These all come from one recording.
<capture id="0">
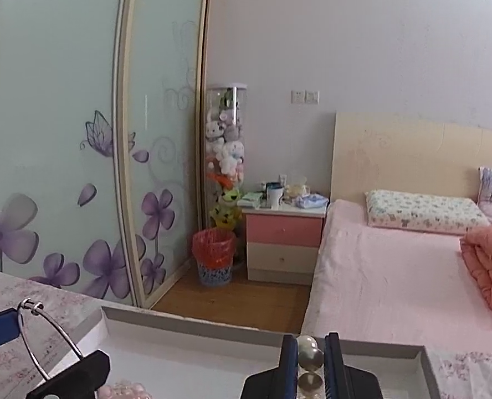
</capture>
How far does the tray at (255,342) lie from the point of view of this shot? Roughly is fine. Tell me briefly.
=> About 29 cm.
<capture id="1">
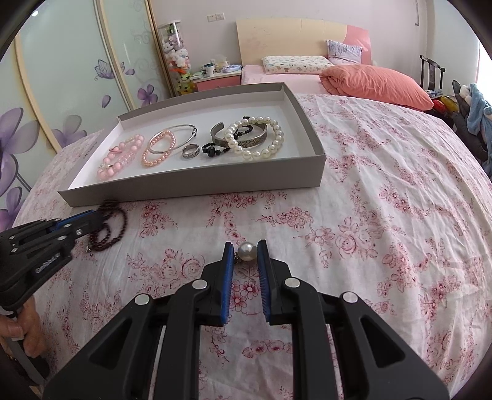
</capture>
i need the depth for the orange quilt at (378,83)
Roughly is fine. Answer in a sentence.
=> I'd estimate 70 cm.
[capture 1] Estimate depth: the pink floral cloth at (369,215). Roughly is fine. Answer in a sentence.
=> It's roughly 13 cm from the lens.
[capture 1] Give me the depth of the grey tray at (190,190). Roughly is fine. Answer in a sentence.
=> The depth is 16 cm.
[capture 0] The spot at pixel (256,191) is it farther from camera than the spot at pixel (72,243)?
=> yep
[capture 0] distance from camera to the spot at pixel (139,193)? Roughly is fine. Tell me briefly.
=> About 166 cm from the camera.
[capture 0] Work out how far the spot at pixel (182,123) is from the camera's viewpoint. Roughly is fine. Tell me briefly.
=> Maybe 204 cm.
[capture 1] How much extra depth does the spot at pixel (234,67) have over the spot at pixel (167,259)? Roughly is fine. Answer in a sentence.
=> It's 143 cm deeper.
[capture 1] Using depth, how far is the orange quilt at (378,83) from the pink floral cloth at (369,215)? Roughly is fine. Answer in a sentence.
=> I get 106 cm.
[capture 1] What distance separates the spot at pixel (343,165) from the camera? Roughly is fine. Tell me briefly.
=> About 17 cm.
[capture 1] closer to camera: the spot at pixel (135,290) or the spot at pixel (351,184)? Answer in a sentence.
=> The spot at pixel (135,290) is closer to the camera.
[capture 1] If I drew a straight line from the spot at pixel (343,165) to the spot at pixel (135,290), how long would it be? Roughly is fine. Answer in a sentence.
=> I get 22 cm.
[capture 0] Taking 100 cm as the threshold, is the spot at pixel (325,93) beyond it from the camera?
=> yep
